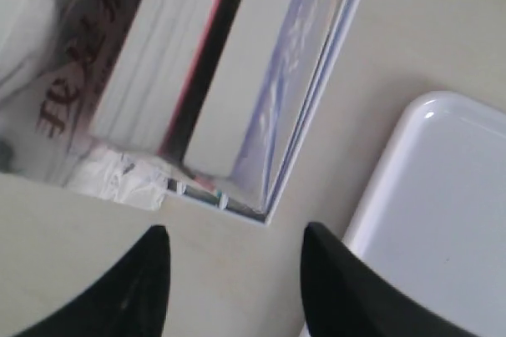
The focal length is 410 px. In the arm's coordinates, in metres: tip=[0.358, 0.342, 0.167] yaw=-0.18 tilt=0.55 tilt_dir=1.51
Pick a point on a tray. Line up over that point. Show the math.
Tray: at (439, 213)
Where the gripper would land: (248, 235)
Error right in the image: about 0.129 m
Error up in the image: about 0.018 m
Image right, in the arm's axes = (cos(yaw), sin(yaw)) = (cos(-0.18), sin(-0.18)) = (0.984, -0.179)
Image up, in the arm's axes = (-sin(yaw), cos(yaw)) = (0.179, 0.984)
Move = error right * image right + error up * image up = 0.129 * (0.984, -0.179) + 0.018 * (0.179, 0.984) = (0.130, -0.005) m
New position = tip + move = (0.358, 0.342) + (0.130, -0.005) = (0.488, 0.337) m
Distance to move = sqrt(0.130^2 + (-0.005)^2) = 0.130 m
Already lined up (within 0.02 m)? 0.130 >= 0.02, so no
